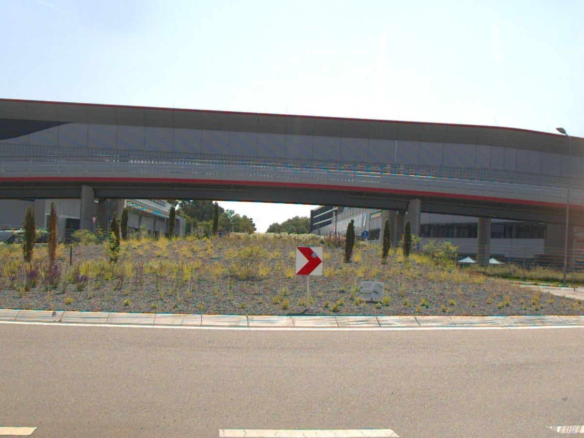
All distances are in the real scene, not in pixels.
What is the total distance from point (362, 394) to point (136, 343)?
4.12 meters

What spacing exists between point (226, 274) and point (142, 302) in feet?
14.5

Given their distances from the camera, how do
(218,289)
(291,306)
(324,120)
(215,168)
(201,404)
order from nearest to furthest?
1. (201,404)
2. (291,306)
3. (218,289)
4. (215,168)
5. (324,120)

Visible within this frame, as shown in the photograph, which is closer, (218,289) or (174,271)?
(218,289)

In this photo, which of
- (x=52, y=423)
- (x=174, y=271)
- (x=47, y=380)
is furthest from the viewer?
(x=174, y=271)

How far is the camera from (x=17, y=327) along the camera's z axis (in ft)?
39.9

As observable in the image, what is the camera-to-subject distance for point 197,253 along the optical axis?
2522 centimetres

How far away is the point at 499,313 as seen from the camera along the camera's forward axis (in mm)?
15968

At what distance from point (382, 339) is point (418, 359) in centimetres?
173

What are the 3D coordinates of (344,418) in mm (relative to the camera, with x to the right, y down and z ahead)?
(462, 1683, 6886)

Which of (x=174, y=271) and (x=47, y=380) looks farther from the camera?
(x=174, y=271)

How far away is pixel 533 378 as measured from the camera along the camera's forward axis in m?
9.14

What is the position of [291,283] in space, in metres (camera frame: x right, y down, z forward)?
(-0.02, 1.42, 17.96)

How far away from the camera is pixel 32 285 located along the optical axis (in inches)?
651

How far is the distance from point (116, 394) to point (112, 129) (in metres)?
65.1

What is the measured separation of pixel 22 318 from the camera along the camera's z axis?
42.9 ft

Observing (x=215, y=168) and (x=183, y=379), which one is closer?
(x=183, y=379)

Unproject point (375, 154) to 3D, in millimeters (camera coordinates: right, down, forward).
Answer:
(7607, -5629, 71098)

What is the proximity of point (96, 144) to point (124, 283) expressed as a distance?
182ft

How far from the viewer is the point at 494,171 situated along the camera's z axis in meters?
71.6

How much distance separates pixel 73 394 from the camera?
292 inches

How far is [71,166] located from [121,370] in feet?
169

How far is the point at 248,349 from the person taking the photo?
10.6m
